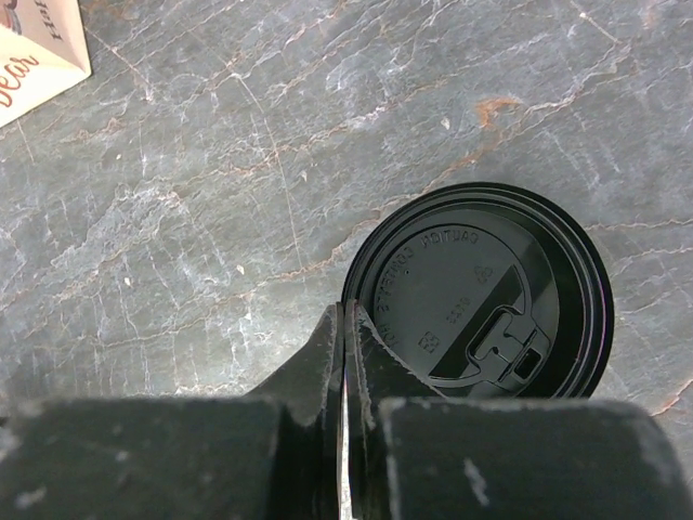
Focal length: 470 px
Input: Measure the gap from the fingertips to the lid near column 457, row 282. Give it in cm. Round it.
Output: 7
